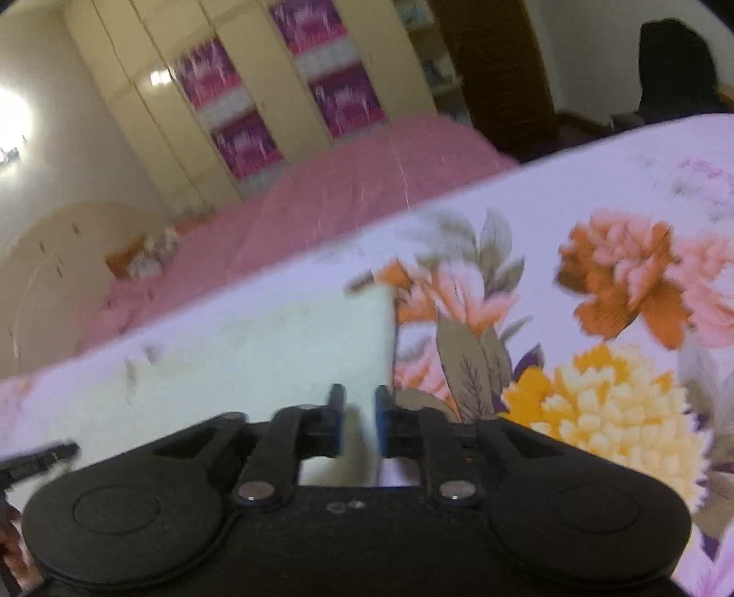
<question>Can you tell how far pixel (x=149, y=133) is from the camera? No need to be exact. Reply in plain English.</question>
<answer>Pixel (x=149, y=133) lies at roughly 185 centimetres from the camera.</answer>
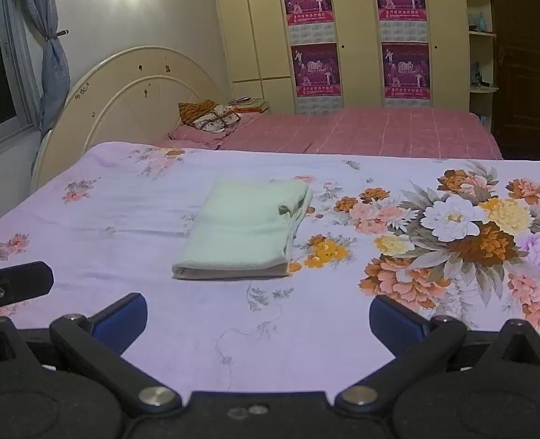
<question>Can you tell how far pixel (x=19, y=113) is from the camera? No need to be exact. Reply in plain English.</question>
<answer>Pixel (x=19, y=113) lies at roughly 122 centimetres from the camera.</answer>
